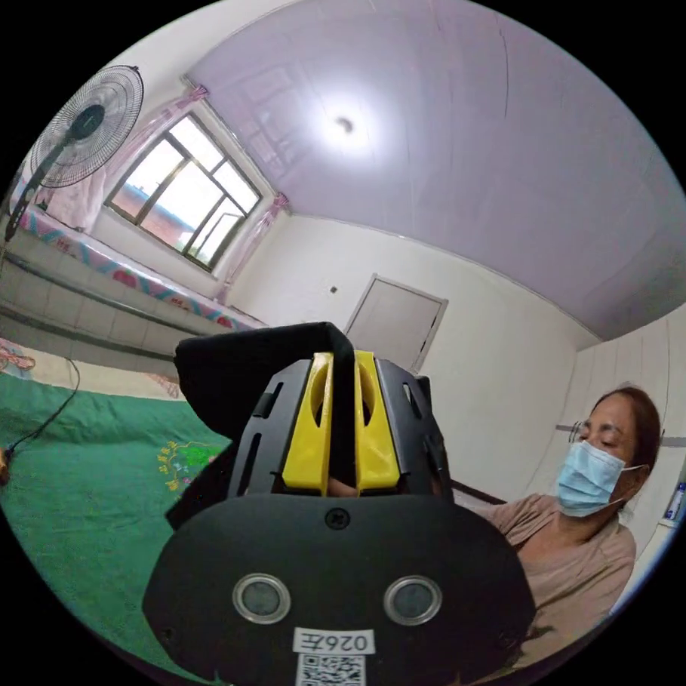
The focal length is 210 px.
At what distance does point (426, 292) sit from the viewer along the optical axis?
2.739 meters

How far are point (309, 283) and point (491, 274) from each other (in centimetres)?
275.4

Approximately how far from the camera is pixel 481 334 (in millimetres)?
2403

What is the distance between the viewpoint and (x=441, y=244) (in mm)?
2760

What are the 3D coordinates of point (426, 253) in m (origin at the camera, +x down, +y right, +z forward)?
(-1.336, 1.236, 2.882)

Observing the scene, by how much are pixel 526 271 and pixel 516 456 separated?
8.017ft

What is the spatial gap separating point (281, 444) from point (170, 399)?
0.952 meters

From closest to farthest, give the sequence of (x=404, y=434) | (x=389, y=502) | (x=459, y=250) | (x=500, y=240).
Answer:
1. (x=389, y=502)
2. (x=404, y=434)
3. (x=500, y=240)
4. (x=459, y=250)

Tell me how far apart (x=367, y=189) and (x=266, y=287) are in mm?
2196

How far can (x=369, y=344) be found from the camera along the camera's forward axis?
2.775 meters

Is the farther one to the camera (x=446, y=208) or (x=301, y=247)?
(x=301, y=247)

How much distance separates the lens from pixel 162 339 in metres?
1.088

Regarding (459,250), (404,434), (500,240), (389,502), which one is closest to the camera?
(389,502)

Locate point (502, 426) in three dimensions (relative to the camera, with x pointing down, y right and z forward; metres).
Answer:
(0.999, 1.964, 2.045)

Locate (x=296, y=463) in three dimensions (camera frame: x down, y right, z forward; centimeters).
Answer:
(4.0, -1.6, 6.3)

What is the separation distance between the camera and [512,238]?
1902mm

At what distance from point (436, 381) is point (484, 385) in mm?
622

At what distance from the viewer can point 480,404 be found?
86.67 inches

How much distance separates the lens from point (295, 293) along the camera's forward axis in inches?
128.15

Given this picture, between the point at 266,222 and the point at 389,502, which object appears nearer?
the point at 389,502

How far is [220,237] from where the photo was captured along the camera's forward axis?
314.3cm

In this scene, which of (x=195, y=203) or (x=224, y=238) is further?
(x=224, y=238)

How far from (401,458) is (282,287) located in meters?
3.562
